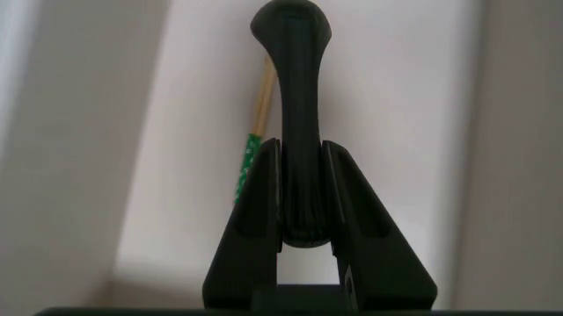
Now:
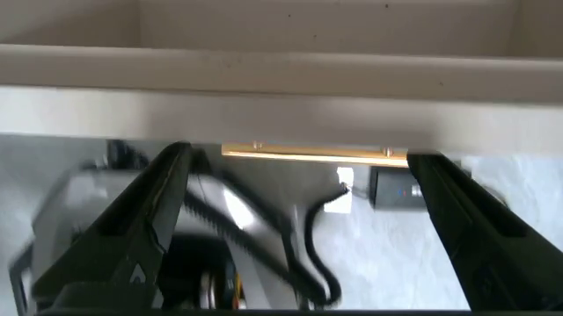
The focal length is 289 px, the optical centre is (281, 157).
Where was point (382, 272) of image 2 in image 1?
out of view
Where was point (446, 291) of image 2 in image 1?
out of view
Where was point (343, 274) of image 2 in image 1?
out of view
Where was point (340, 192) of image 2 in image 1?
out of view
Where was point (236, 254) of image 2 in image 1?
out of view
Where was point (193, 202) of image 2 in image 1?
out of view
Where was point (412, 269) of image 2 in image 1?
out of view
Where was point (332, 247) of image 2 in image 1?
out of view
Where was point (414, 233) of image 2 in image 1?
out of view
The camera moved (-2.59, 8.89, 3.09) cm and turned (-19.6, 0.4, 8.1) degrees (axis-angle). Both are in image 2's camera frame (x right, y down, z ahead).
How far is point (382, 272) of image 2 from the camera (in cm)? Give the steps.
Match in image 1: out of view, so can't triangulate
Depth ≈ 69.2 cm
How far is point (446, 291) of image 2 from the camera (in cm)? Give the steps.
Match in image 1: out of view, so can't triangulate
Depth ≈ 70.3 cm
